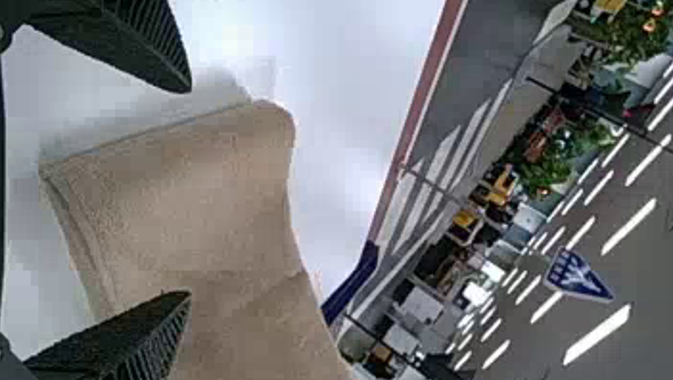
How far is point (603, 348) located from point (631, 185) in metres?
4.137

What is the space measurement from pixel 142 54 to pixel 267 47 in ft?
0.523

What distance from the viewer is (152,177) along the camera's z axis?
28.1 centimetres

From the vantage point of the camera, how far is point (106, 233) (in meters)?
0.273

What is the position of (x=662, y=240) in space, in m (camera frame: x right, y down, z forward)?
(3.969, 0.620, 4.845)

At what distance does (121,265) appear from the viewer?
11.71 inches

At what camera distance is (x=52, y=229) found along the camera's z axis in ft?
0.880

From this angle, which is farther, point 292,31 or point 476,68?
point 476,68

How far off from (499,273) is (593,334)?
16.604ft

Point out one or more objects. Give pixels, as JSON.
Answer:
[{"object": "towel", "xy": [206, 223]}]

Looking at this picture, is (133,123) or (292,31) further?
(292,31)

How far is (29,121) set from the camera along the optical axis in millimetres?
221

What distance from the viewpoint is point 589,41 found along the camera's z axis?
23.996ft

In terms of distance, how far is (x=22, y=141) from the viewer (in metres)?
0.224

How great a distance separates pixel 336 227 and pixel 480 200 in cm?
895.3

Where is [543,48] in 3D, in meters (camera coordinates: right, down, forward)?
(3.353, -2.282, 6.560)

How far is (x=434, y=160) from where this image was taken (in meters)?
4.979
